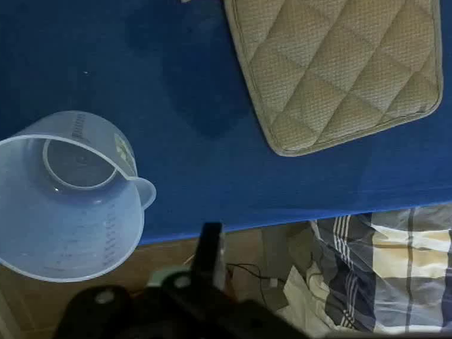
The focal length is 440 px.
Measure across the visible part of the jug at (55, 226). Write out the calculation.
Real span ≈ 14.0 cm
Endpoints: (5, 139), (85, 279)
Apparent span = sqrt((85 - 5)^2 + (279 - 139)^2) = 161 px
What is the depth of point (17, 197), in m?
0.411
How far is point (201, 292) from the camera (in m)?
0.111
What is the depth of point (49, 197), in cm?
44.9
